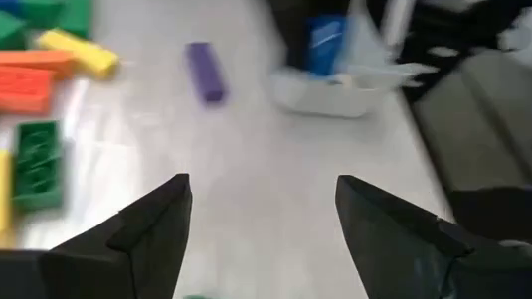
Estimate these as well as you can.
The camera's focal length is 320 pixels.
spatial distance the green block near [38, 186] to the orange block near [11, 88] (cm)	10
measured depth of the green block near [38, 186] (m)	0.23
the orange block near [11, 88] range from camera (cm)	26
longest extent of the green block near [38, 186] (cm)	7
